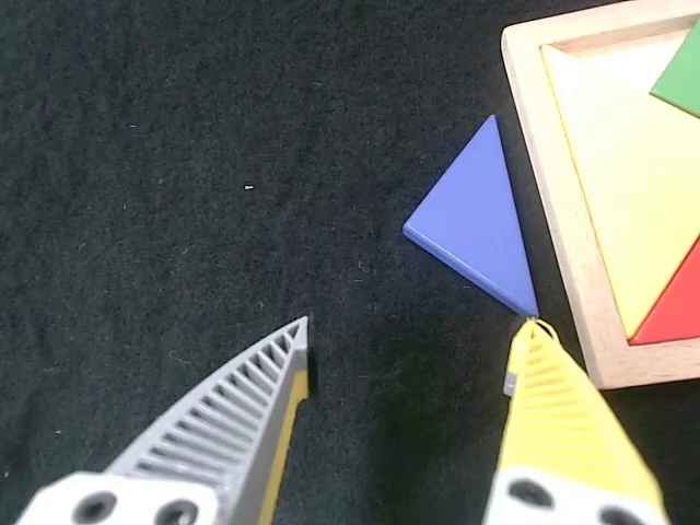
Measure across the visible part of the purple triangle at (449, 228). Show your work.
Actual span: about 3.3 cm
Opposite edges: (408, 238), (516, 214)
Span in pixels = sqrt((516 - 408)^2 + (238 - 214)^2) = 111 px
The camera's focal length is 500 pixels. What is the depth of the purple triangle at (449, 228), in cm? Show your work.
Depth = focal length * actual span / span in pixels = 500 * 3.3 / 111 = 14.9 cm
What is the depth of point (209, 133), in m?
0.179
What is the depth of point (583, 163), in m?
0.150
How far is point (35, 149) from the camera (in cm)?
18.9
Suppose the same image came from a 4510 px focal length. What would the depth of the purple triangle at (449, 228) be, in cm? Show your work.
Depth = focal length * actual span / span in pixels = 4510 * 3.3 / 111 = 134.1 cm
